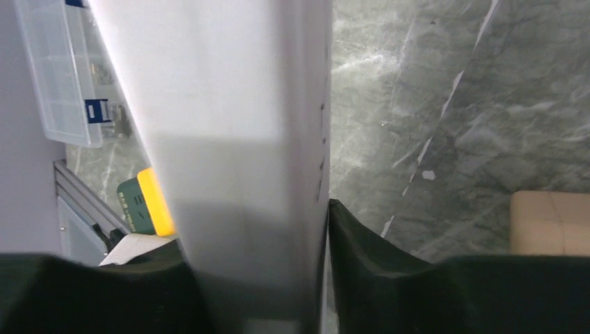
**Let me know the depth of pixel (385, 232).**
0.210 metres.

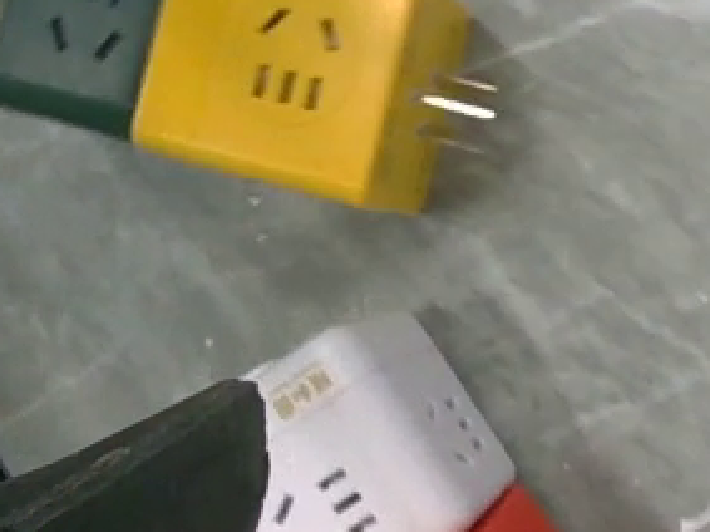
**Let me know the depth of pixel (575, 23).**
0.298 metres.

